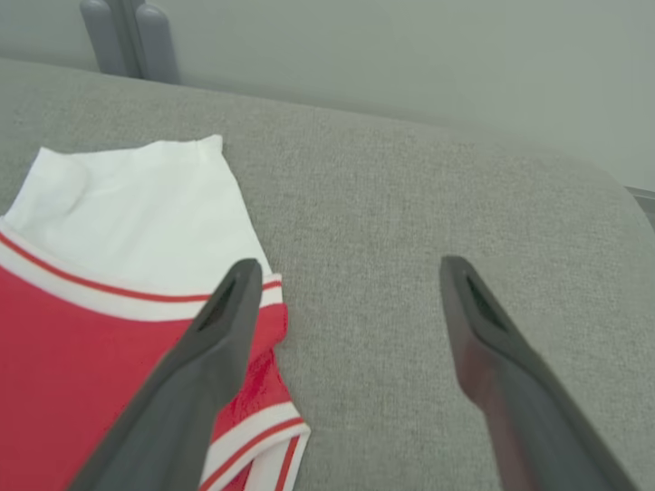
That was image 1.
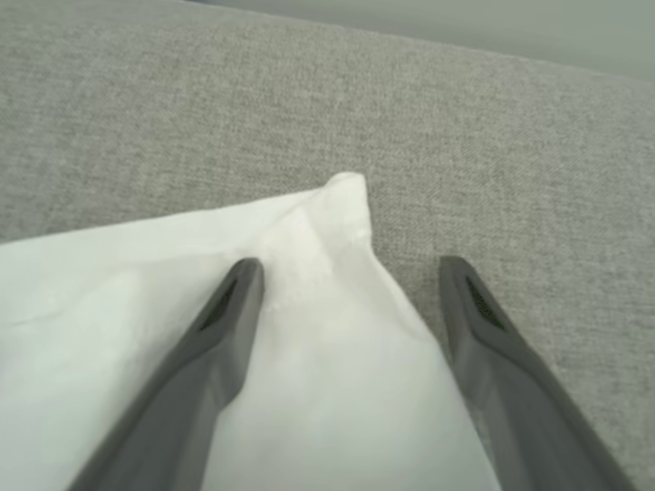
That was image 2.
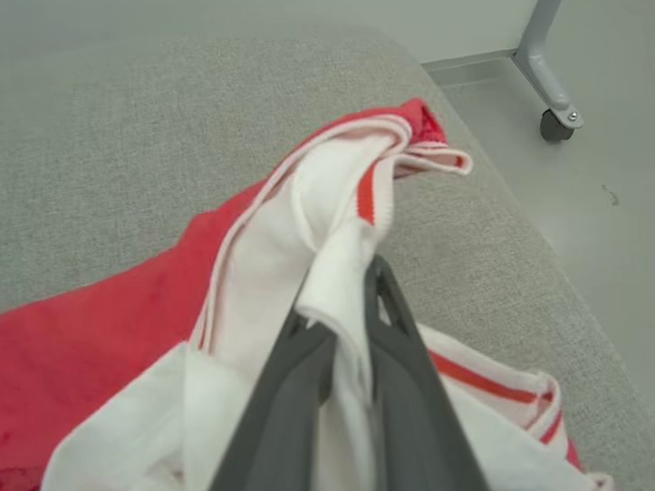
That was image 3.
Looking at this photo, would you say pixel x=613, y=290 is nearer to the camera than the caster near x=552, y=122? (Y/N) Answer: Y
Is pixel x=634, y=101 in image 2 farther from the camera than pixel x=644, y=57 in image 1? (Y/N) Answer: N
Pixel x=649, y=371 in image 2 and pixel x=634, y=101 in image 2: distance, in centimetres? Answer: around 9.9 cm
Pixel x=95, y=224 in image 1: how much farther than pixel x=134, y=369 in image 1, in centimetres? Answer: around 3.4 cm
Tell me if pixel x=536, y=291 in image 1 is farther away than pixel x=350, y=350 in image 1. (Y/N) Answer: Y
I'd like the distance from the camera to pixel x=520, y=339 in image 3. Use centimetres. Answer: around 23.8 cm
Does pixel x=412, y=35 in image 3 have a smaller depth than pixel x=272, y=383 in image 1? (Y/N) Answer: N
